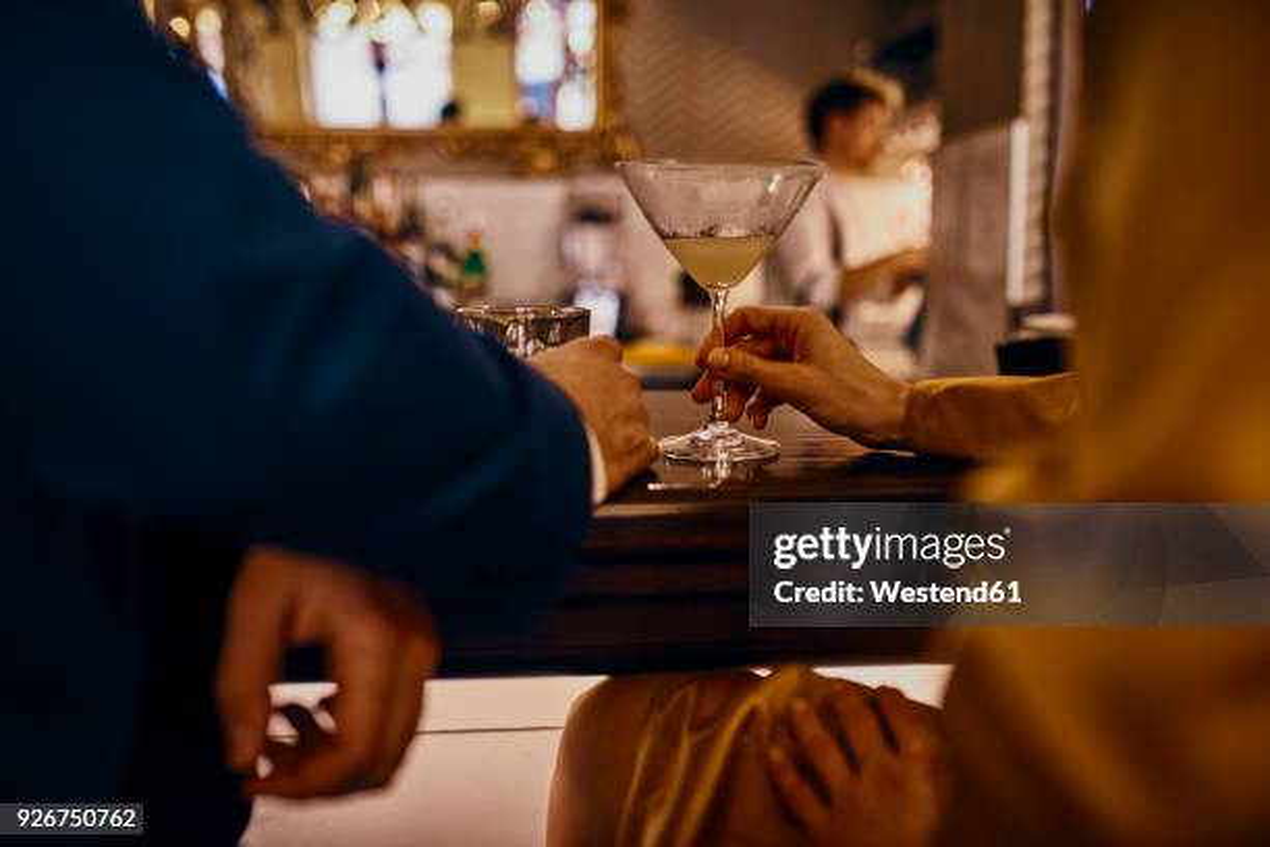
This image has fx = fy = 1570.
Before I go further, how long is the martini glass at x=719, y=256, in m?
0.186 m.
